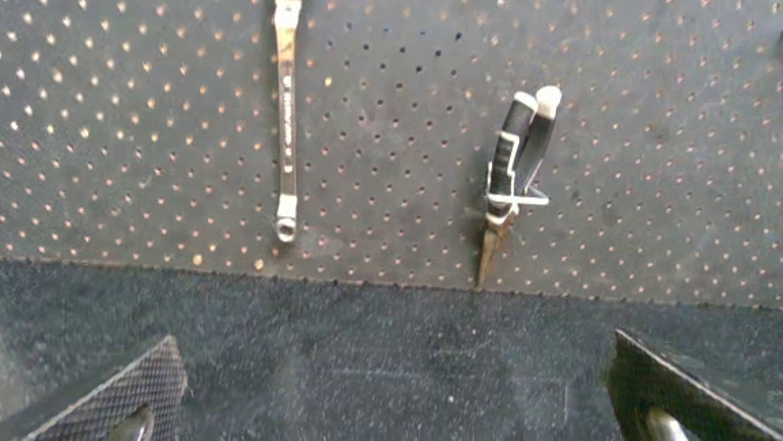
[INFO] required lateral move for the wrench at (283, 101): left
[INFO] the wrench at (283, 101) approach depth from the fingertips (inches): 10
